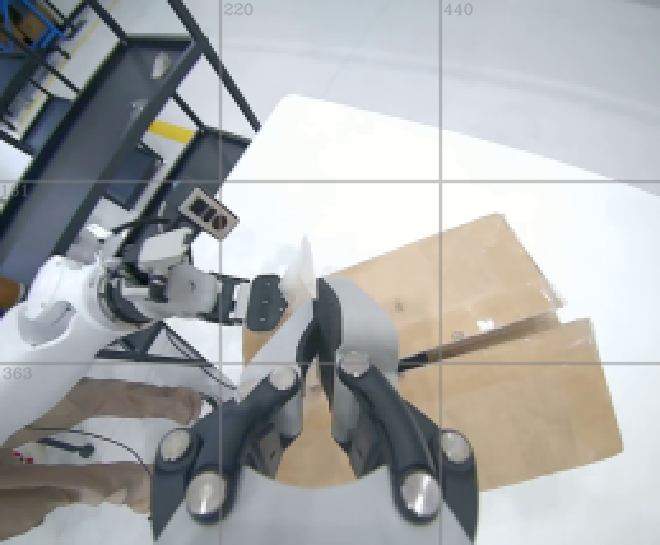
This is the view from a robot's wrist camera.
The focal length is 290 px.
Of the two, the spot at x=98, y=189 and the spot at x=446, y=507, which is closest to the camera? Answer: spot at x=446, y=507
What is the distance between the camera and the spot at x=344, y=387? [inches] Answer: 3.2
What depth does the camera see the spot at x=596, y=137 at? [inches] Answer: 39.7
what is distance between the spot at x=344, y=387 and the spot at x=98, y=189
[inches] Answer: 28.5
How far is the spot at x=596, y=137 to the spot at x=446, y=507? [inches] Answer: 56.8
